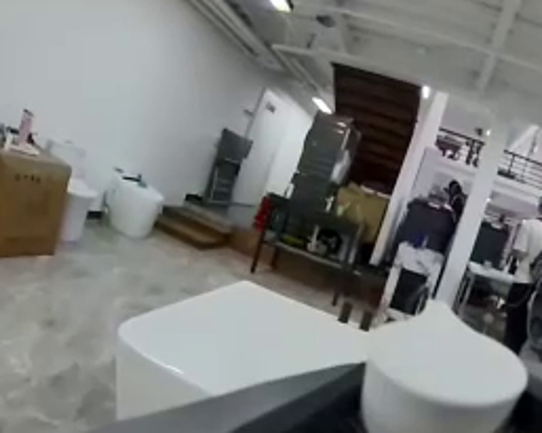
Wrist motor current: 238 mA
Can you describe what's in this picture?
It shows a tilted view of a large white-walled indoor space with a shiny floor, smooth white objects up close, and a box, a dark table, stairs and a person farther back.
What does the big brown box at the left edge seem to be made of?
It seems to be made of cardboard.
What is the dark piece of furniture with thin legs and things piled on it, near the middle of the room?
It looks like a table.
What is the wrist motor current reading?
238 mA
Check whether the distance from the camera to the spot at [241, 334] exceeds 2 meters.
No
